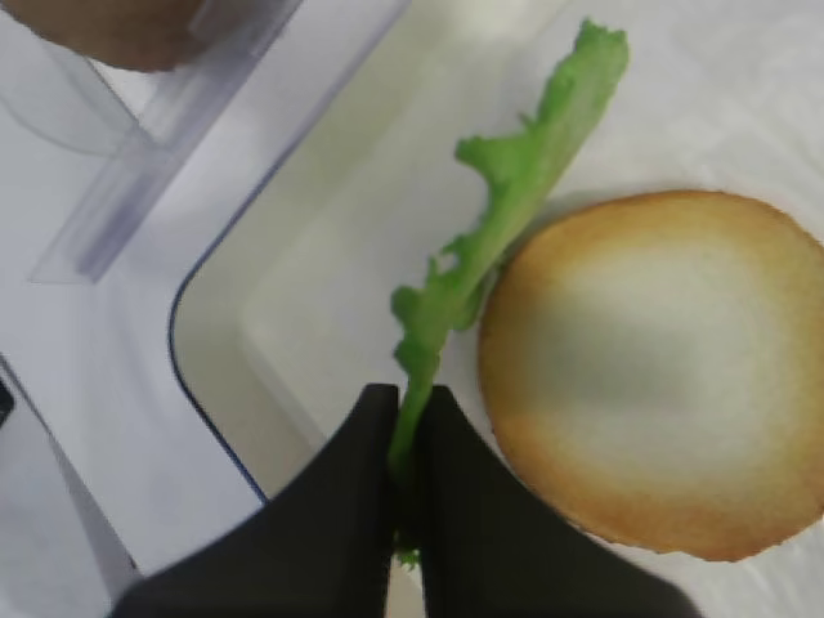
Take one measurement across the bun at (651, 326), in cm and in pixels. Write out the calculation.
Actual size ≈ 9.3 cm
Edge pixels: (651, 193), (651, 550)
Size in the image = 550 − 193 = 357 px
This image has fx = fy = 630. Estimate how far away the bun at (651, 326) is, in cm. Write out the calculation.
Distance = focal length × actual size / size in the image = 630 × 9.3 / 357 = 16.4 cm
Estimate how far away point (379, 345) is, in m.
0.217
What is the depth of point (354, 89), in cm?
19.5
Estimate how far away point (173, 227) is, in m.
0.259
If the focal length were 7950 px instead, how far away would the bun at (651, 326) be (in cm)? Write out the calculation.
Distance = focal length × actual size / size in the image = 7950 × 9.3 / 357 = 207.1 cm
